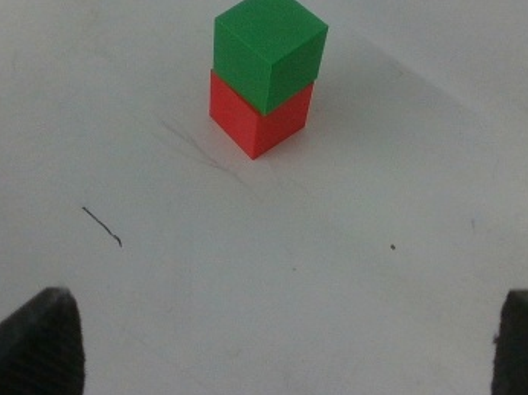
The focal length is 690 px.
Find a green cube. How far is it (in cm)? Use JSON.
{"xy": [270, 34], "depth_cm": 40.9}
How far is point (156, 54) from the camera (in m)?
0.531
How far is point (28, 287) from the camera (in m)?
0.416
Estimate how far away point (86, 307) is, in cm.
41.2
